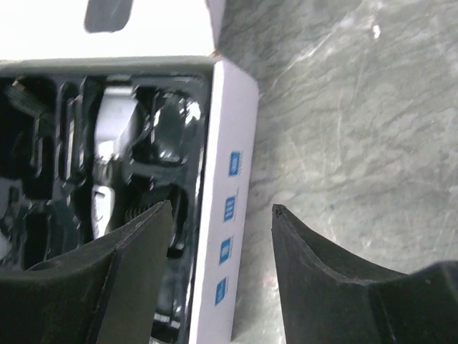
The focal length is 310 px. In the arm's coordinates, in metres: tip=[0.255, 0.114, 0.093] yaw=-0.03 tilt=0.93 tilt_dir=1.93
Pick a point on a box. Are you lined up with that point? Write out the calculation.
Box: at (64, 37)
Spot straight below the gripper: (279, 192)
Error right in the image ≈ -0.148 m
Error up in the image ≈ 0.118 m
Image right, in the arm's axes = (cos(yaw), sin(yaw)) = (cos(-0.03), sin(-0.03)) = (1.000, -0.030)
Image up, in the arm's axes = (-sin(yaw), cos(yaw)) = (0.030, 1.000)
Move = error right * image right + error up * image up = -0.148 * (1.000, -0.030) + 0.118 * (0.030, 1.000) = (-0.144, 0.122) m
Target = tip + move = (0.255, 0.114) + (-0.144, 0.122) = (0.111, 0.236) m
Length of the move = sqrt((-0.144)^2 + 0.122^2) = 0.189 m
Lined up (within 0.02 m)? 0.189 >= 0.02, so no
